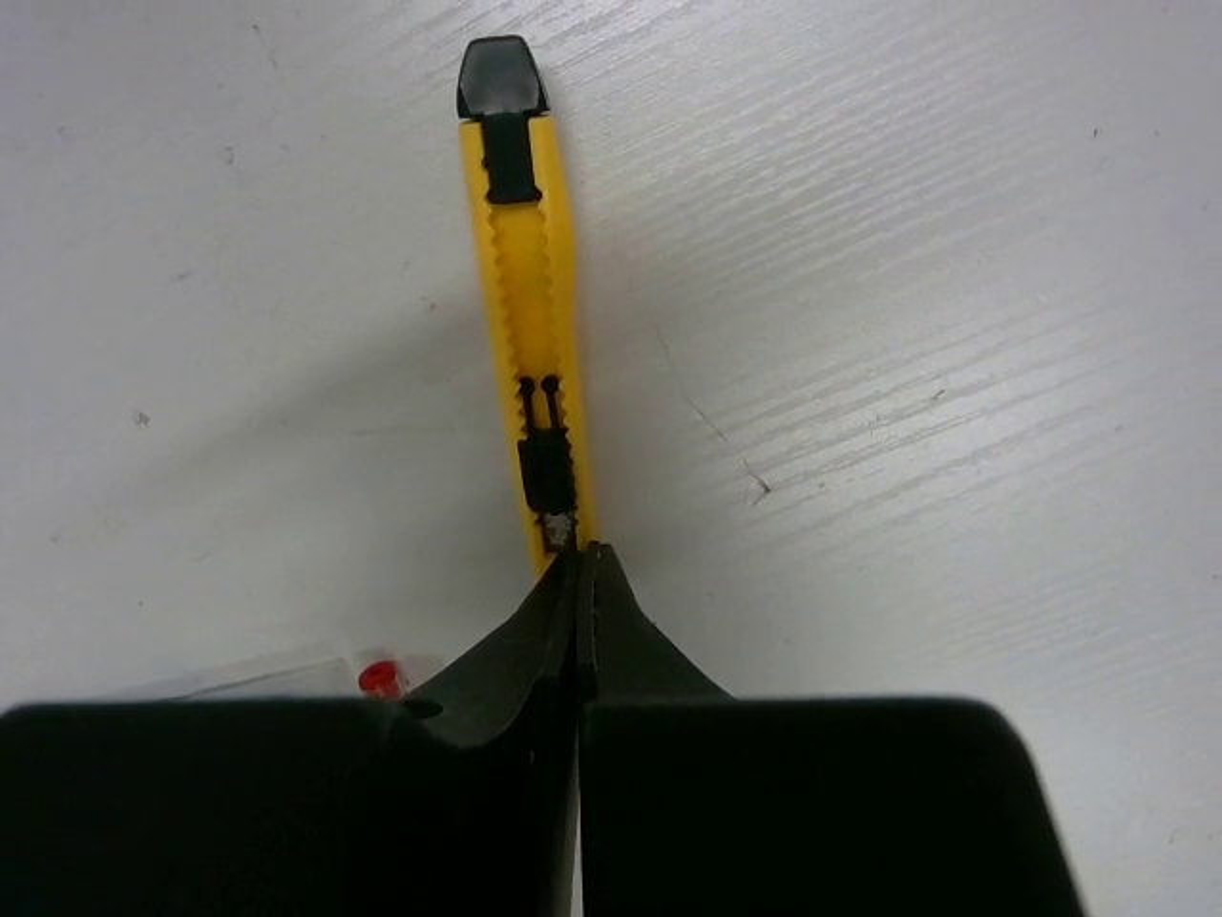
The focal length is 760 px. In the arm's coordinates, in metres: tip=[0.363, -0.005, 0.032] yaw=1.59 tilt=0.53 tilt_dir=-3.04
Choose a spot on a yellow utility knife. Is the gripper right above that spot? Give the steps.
Yellow utility knife: pixel (510, 151)
Going straight down, the gripper lands at: (591, 542)
Offset right in the image ≈ -0.011 m
Offset up in the image ≈ 0.075 m
Image right, in the arm's axes = (cos(yaw), sin(yaw)) = (cos(1.59), sin(1.59)) = (-0.019, 1.000)
Image up, in the arm's axes = (-sin(yaw), cos(yaw)) = (-1.000, -0.019)
Move = offset right × image right + offset up × image up = -0.011 × (-0.019, 1.000) + 0.075 × (-1.000, -0.019) = (-0.075, -0.012) m
New position = tip + move = (0.363, -0.005) + (-0.075, -0.012) = (0.288, -0.017) m
Distance to move = √((-0.075)² + (-0.012)²) = 0.076 m
Lined up (within 0.02 m)? 0.076 ≥ 0.02, so no
